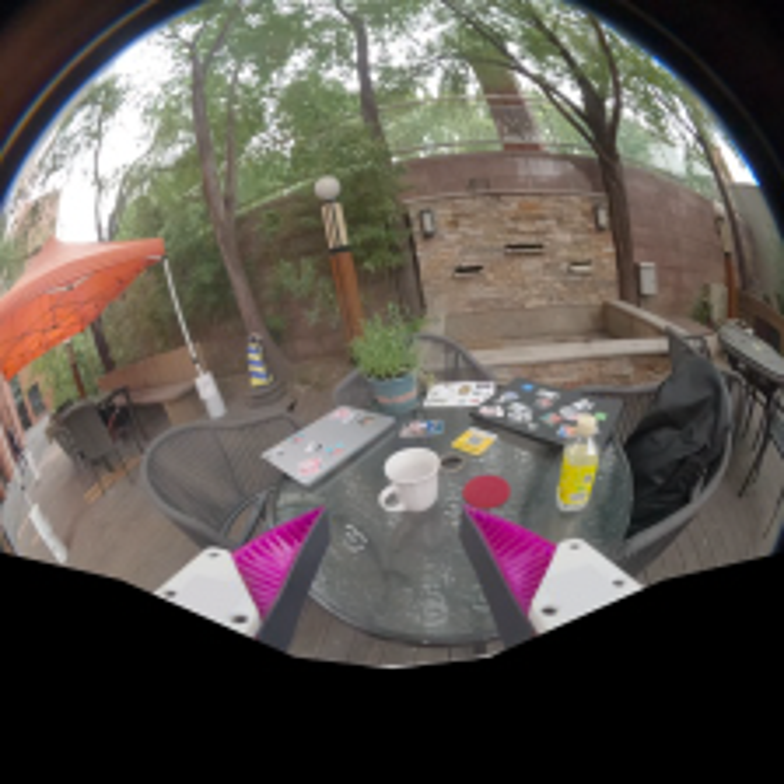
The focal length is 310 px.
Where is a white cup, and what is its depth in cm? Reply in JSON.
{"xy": [411, 491], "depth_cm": 48.7}
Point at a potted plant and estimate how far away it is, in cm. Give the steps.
Location: (386, 351)
Edges: (354, 358), (414, 361)
Apparent size = sqrt((414 - 354)**2 + (361 - 358)**2) = 60 px
Physical size ~ 16.6 cm
Distance from the camera = focal length * physical size / apparent size = 310 * 16.6 / 60 = 85.8 cm
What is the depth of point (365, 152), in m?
2.294
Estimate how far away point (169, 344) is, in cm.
324.2
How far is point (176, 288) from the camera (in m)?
3.009
